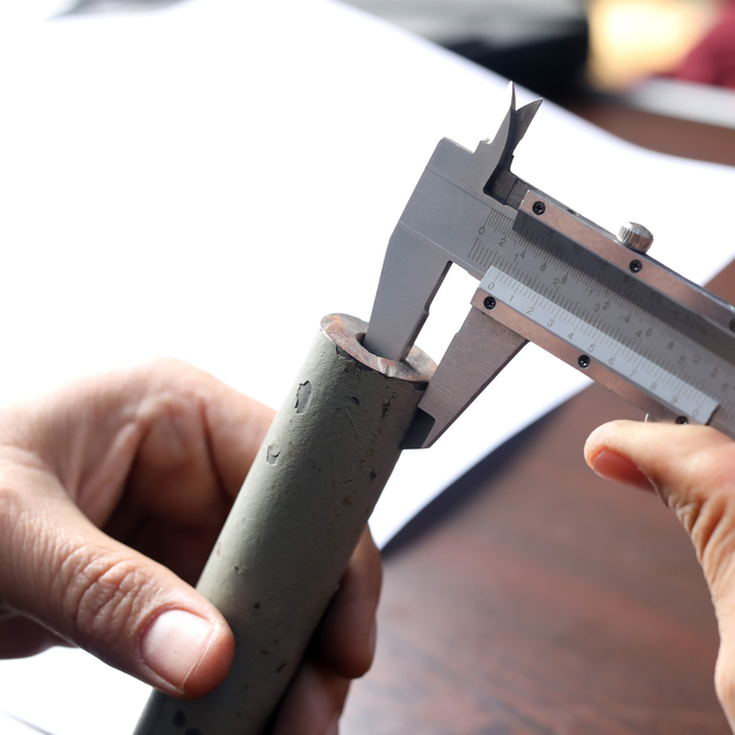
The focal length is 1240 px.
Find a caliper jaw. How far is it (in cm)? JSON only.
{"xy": [429, 231], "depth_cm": 24.7}
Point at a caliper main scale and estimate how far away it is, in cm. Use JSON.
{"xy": [576, 309], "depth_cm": 24.0}
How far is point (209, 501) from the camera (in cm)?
31.6
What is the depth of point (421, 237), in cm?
24.8
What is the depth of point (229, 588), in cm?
25.2
